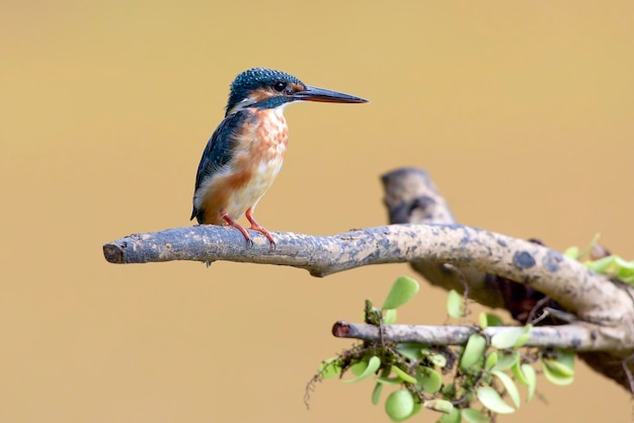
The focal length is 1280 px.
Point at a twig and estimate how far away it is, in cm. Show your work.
Location: (462, 335)
Endpoints: (332, 331), (632, 343)
Span in pixels = sqrt((632 - 332)^2 + (343 - 331)^2) = 300 px
Actual span ≈ 16.9 cm
Distance from the camera = focal length * actual span / span in pixels = 1280 * 16.9 / 300 = 72.1 cm
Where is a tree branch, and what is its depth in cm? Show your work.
Location: (391, 249)
Endpoints: (107, 245), (626, 289)
Span in pixels = sqrt((626 - 107)^2 + (289 - 245)^2) = 521 px
Actual span ≈ 28.2 cm
Distance from the camera = focal length * actual span / span in pixels = 1280 * 28.2 / 521 = 69.3 cm
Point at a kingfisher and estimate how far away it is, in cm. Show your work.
Location: (251, 147)
Endpoints: (209, 224), (288, 74)
Span in pixels = sqrt((288 - 209)^2 + (224 - 74)^2) = 170 px
Actual span ≈ 8.6 cm
Distance from the camera = focal length * actual span / span in pixels = 1280 * 8.6 / 170 = 64.8 cm
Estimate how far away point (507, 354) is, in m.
0.704
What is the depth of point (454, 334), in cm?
68.2
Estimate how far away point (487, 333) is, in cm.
69.2
